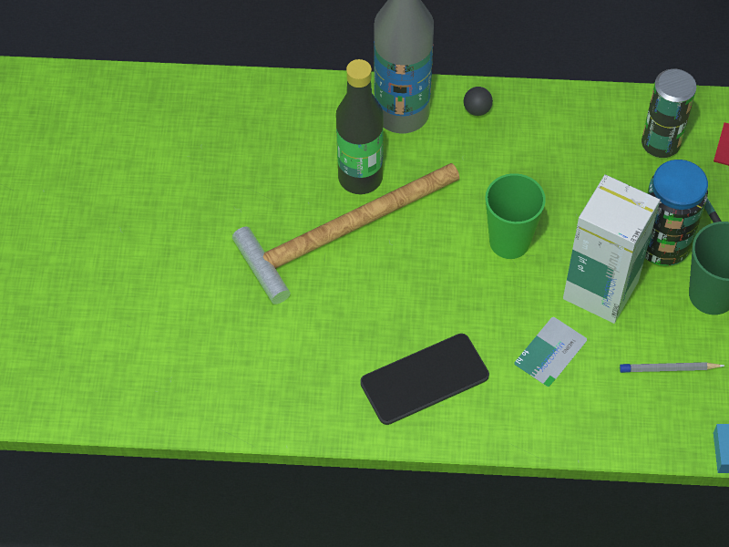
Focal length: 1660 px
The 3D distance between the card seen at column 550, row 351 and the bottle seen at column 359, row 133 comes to 0.36 metres.
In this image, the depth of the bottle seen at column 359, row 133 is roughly 2.08 metres.
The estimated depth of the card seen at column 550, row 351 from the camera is 2.08 metres.
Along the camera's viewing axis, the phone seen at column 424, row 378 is 2.05 metres out.
